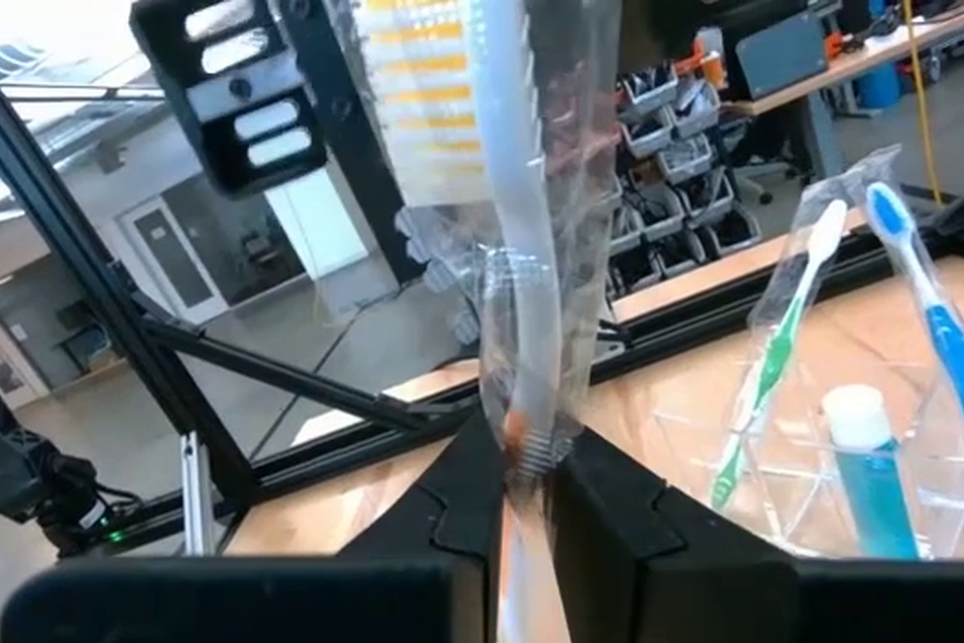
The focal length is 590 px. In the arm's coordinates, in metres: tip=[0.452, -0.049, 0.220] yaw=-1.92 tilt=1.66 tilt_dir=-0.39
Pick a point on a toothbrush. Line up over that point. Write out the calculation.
Toothbrush: pixel (891, 220)
Going straight down, the gripper lands: below the picture
Error right in the picture ~ 0.177 m
Error up in the picture ~ 0.163 m
Picture right, in the arm's axes = (cos(yaw), sin(yaw)) = (cos(-1.92), sin(-1.92)) = (-0.342, -0.940)
Picture up, in the arm's axes = (-sin(yaw), cos(yaw)) = (0.940, -0.342)
Move = error right * picture right + error up * picture up = 0.177 * (-0.342, -0.940) + 0.163 * (0.940, -0.342) = (0.093, -0.222) m
Target = tip + move = (0.452, -0.049) + (0.093, -0.222) = (0.545, -0.271) m
Length of the move = sqrt(0.093**2 + (-0.222)**2) = 0.241 m
Lined up before moving (within 0.02 m)? 0.241 >= 0.02, so no
